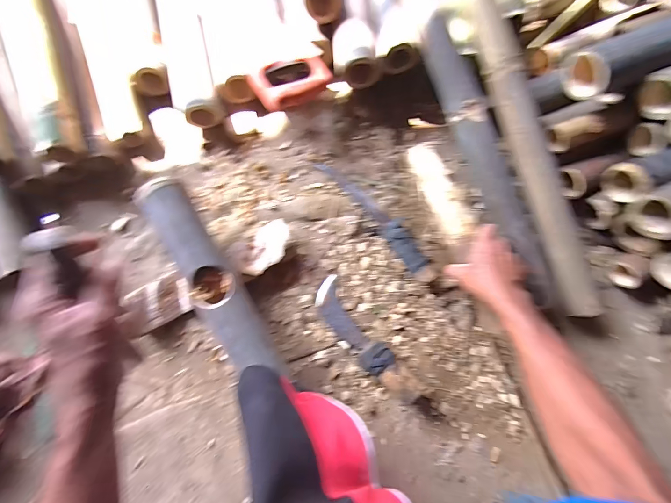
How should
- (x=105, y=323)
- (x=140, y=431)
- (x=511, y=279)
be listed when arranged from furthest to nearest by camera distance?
(x=140, y=431), (x=511, y=279), (x=105, y=323)

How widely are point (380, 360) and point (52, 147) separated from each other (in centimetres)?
61.2

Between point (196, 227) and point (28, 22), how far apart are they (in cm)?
54.4

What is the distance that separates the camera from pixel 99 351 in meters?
0.291

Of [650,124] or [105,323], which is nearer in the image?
[105,323]

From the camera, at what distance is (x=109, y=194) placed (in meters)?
0.668

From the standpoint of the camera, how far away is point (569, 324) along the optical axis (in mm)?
614

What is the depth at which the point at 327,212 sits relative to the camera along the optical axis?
62.1cm

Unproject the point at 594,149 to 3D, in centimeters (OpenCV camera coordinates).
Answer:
(49.9, -19.6, 64.8)

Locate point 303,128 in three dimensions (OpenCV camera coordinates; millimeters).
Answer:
(-61, -236, 641)

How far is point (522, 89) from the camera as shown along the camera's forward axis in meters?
0.569

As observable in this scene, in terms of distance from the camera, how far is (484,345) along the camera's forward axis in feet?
1.946

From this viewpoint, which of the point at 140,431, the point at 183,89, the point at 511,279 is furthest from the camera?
the point at 183,89

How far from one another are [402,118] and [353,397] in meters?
0.556

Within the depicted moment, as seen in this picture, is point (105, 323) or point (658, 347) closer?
point (105, 323)

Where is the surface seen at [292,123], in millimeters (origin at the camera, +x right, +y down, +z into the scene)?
(-82, -245, 640)

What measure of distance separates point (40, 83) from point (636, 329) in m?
1.151

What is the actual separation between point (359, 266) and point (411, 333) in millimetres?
150

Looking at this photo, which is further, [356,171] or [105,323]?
[356,171]

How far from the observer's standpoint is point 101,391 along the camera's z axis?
29.6cm

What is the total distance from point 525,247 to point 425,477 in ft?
1.352

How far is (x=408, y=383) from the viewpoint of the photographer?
54.2 cm

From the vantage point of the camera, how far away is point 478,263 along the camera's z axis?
497 mm
